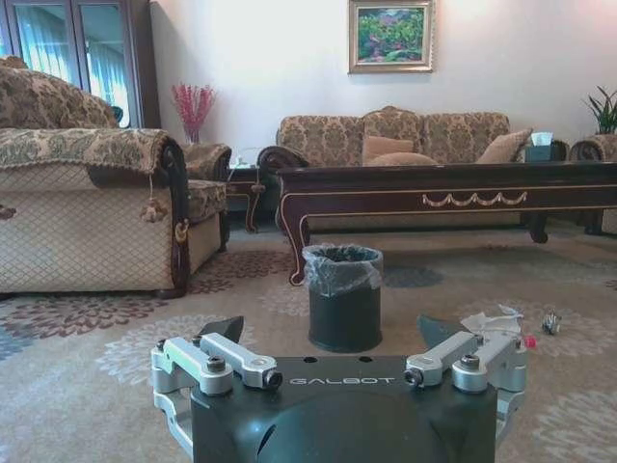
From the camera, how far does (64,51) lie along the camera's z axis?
3.207 meters

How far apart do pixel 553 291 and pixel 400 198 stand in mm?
728

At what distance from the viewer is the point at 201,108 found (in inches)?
140.14

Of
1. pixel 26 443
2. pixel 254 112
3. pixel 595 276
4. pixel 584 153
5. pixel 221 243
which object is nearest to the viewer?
pixel 26 443

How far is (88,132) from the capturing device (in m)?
1.332

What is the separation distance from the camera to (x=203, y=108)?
3568 millimetres

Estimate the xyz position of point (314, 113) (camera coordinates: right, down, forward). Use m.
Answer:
(0.045, -1.194, 3.667)

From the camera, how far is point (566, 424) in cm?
76.5

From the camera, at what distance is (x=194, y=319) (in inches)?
53.53

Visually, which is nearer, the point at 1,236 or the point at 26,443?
the point at 26,443

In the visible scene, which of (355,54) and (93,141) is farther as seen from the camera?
(355,54)

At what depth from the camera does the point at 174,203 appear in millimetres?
1539

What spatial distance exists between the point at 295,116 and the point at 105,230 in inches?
92.61

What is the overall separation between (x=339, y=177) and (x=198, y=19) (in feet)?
9.351

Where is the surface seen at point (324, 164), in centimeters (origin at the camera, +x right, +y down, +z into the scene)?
(12.7, -64.4, 338.5)

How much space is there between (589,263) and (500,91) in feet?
7.669

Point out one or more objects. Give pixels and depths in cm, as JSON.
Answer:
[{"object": "bin", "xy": [344, 298], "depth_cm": 106.2}, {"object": "table", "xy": [434, 198], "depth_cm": 164.9}, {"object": "wrapper", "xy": [492, 321], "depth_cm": 122.3}]

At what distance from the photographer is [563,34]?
3.536m
